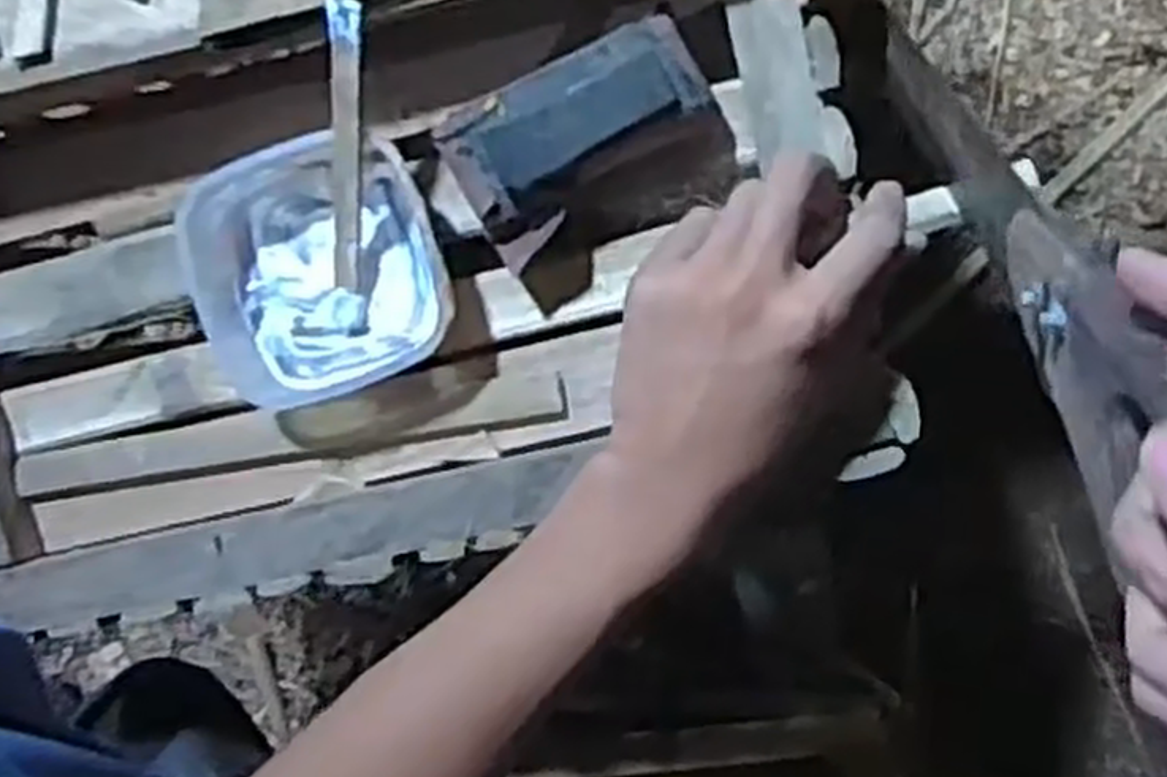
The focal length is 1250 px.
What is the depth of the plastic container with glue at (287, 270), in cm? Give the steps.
Opposite edges: (269, 147), (358, 390)
Physical span ~ 10.3 cm
Span in the image = sqrt((358 - 269)**2 + (390 - 147)**2) = 259 px
Depth = focal length * physical span / span in the image = 1250 * 10.3 / 259 = 49.7 cm
